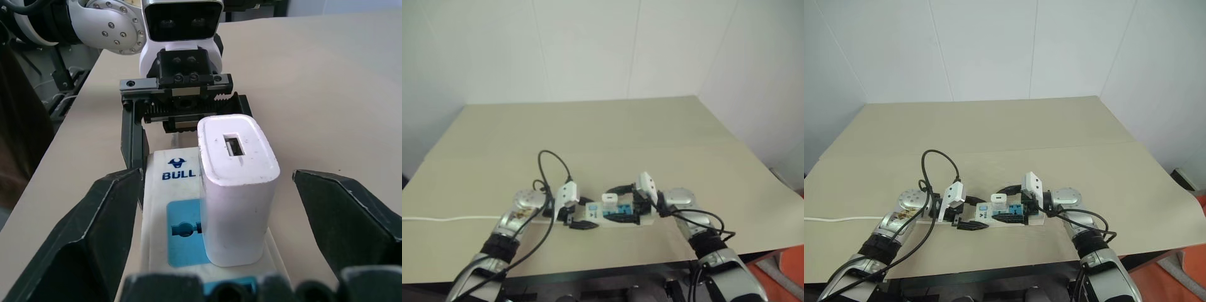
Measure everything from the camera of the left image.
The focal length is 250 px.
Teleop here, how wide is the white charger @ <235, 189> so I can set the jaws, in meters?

0.025m.

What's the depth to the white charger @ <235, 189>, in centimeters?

8.1cm.

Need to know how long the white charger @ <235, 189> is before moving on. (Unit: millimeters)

62mm.

